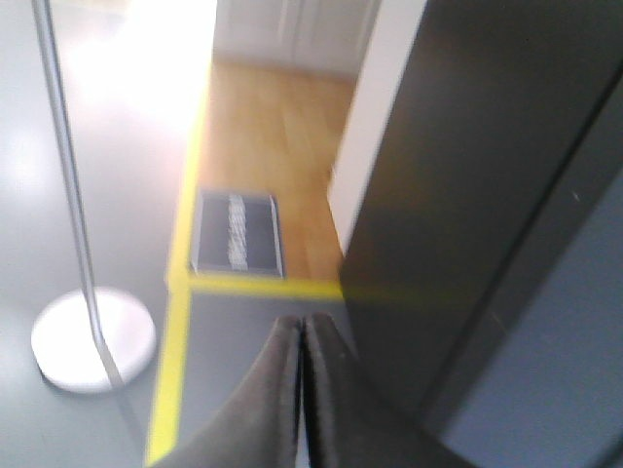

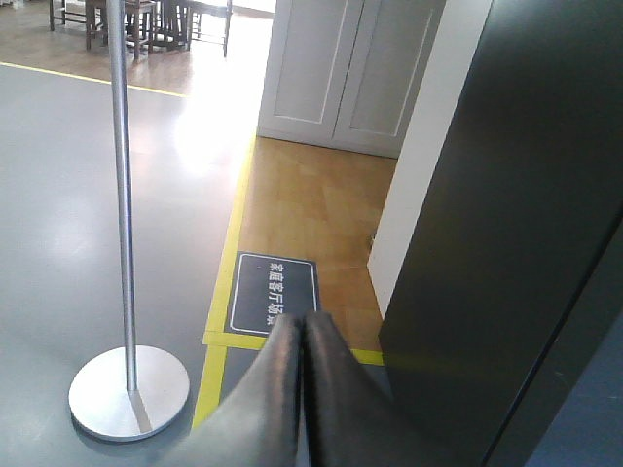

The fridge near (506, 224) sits 2.8 feet from the camera.
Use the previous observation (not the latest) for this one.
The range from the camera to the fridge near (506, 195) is 2.4 feet.
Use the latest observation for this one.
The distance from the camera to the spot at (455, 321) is 3.3 feet.
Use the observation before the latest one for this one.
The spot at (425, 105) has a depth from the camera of 3.4 feet.
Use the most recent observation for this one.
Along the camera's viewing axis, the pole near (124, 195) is 3.0 feet out.
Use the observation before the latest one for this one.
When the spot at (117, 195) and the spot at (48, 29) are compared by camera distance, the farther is the spot at (117, 195).
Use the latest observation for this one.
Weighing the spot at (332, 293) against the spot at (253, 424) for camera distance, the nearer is the spot at (253, 424).
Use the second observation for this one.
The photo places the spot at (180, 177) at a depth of 7.7 feet.
